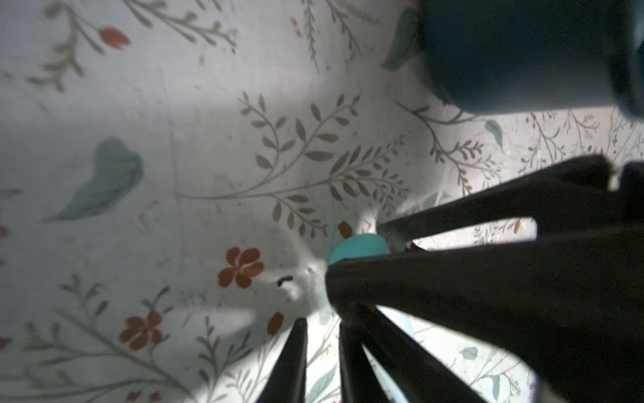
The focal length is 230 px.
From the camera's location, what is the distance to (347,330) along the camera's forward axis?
0.086 m

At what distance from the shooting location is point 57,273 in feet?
0.214

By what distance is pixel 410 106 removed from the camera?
0.373 feet

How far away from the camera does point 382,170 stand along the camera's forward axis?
111 mm

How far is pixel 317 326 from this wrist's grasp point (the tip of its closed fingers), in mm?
14

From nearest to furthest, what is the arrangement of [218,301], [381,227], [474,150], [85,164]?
[85,164]
[218,301]
[381,227]
[474,150]

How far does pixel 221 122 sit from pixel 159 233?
1.60 inches

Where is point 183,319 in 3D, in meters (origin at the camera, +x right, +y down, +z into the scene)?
(-0.050, 0.040, 0.082)

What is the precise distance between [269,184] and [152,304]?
55mm

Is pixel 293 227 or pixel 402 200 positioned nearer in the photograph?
pixel 293 227

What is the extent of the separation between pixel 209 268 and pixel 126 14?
0.077 metres

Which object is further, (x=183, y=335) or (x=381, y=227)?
(x=381, y=227)

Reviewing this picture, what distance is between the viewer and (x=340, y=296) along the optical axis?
8.1cm

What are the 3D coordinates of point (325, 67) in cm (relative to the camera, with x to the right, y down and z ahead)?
(0.2, -5.1, 9.2)

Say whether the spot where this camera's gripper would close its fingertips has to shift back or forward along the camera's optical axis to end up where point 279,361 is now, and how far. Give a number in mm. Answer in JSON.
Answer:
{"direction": "back", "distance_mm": 25}

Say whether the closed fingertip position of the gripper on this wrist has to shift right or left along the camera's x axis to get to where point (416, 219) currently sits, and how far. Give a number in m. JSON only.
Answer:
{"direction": "right", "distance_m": 0.043}

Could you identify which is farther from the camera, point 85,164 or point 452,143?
point 452,143

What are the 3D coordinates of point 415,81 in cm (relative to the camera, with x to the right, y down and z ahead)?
(4.7, -5.6, 11.3)

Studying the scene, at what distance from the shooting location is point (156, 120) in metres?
0.070

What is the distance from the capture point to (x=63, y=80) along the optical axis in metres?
0.061

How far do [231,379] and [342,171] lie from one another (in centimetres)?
9.4

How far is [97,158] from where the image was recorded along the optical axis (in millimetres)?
66

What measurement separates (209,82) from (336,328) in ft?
0.369

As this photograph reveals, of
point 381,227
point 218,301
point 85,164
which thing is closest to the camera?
point 85,164

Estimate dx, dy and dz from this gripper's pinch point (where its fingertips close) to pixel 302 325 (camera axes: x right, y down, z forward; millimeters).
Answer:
(-8, -3, -3)

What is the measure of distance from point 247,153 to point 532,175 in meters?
0.100

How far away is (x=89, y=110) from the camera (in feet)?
0.209
